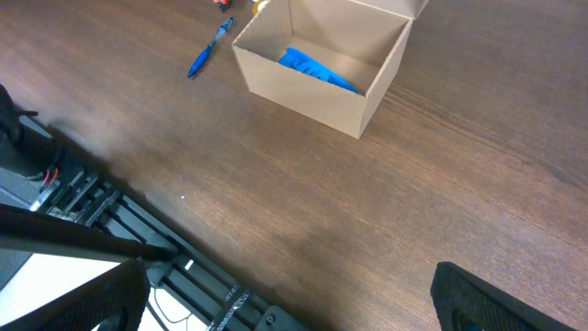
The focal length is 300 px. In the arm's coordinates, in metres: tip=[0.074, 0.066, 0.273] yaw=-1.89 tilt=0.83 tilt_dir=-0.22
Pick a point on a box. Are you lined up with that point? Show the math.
Box: at (350, 32)
Spot straight below the gripper: (317, 285)
Offset right in the image ≈ 0.060 m
Offset up in the image ≈ 0.353 m
Image right, in the arm's axes = (cos(yaw), sin(yaw)) = (cos(-1.89), sin(-1.89)) = (-0.314, -0.949)
Image up, in the arm's axes = (-sin(yaw), cos(yaw)) = (0.949, -0.314)
Move = offset right * image right + offset up * image up = 0.060 * (-0.314, -0.949) + 0.353 * (0.949, -0.314) = (0.316, -0.168) m
New position = tip + move = (0.074, 0.066) + (0.316, -0.168) = (0.390, -0.102) m
Distance to move = sqrt(0.316^2 + (-0.168)^2) = 0.358 m
Lined up (within 0.02 m)? 0.358 >= 0.02, so no
